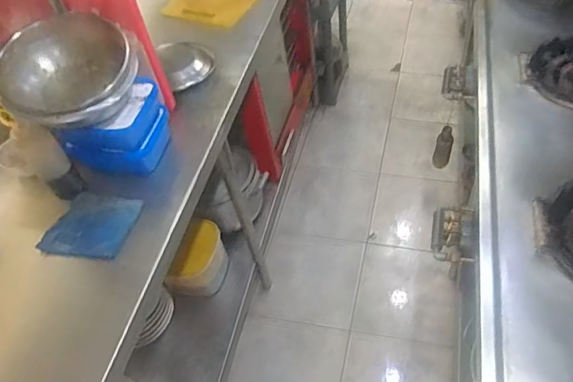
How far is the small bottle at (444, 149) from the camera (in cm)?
158.0
